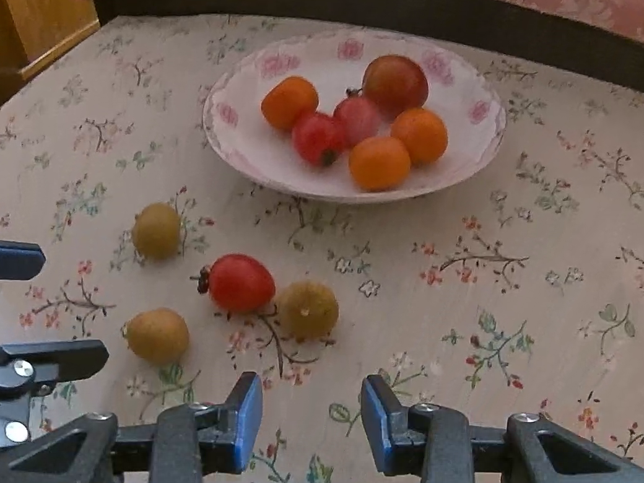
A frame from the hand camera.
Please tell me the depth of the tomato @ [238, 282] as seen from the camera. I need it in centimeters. 20.1
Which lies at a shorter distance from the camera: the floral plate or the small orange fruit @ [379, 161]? small orange fruit
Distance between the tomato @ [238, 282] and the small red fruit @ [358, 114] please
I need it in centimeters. 12.5
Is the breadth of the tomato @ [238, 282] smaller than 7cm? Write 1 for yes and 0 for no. 1
